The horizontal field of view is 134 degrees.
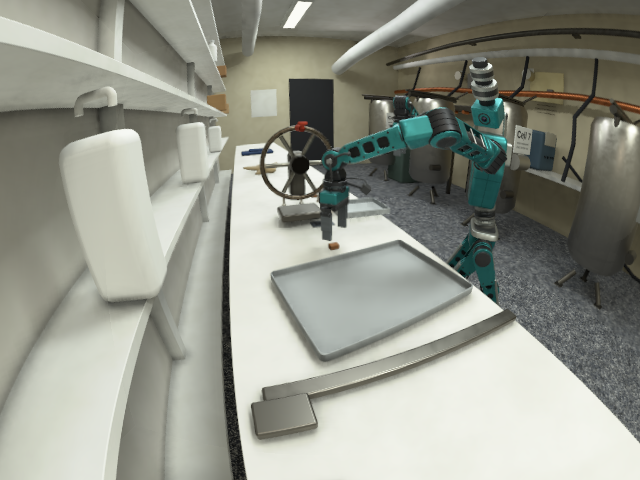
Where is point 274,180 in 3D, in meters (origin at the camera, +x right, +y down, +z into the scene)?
(-0.285, -0.372, 1.672)

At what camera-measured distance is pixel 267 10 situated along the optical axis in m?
3.51

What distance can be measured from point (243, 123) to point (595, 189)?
6.37 meters

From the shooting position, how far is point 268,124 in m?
5.96

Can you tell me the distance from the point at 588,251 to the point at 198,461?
2.79 metres

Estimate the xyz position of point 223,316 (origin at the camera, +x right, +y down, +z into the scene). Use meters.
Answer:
(-0.668, 0.530, 1.768)

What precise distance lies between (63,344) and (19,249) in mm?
179

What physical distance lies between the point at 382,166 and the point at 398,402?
22.443ft

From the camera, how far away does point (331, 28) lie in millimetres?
4660

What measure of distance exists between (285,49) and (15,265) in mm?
6736

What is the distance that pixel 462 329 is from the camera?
1.563 ft

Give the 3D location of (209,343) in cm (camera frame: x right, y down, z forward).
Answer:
(-48.0, 44.9, 106.6)

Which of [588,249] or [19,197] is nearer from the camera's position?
[19,197]

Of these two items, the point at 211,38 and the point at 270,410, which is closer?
the point at 270,410

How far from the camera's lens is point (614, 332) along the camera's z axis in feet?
3.97

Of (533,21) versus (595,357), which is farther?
(533,21)

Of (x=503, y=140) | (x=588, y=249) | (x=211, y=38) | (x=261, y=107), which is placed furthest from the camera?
(x=261, y=107)

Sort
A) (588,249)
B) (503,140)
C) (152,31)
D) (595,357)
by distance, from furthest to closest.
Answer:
(588,249) → (595,357) → (152,31) → (503,140)

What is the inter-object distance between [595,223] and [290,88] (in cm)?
621.5

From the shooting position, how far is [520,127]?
7.079 feet

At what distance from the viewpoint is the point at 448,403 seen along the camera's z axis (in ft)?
1.14

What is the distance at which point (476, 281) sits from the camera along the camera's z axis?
2075 mm

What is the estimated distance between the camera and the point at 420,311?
21.79 inches
